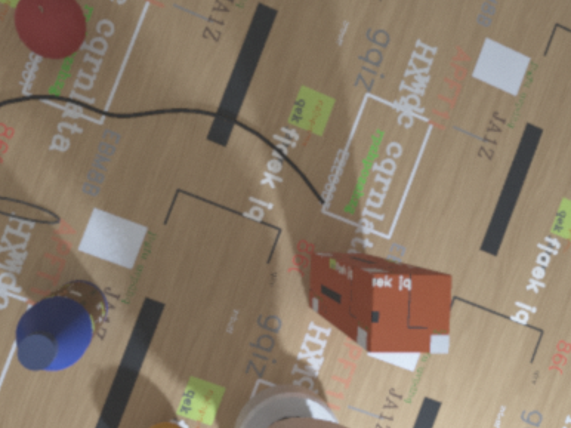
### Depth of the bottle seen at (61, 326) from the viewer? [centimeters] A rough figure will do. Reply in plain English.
41 cm, roughly.

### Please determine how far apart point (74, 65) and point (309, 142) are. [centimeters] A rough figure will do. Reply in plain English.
That's roughly 29 cm.

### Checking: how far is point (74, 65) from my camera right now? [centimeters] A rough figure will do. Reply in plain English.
Its depth is about 55 cm.

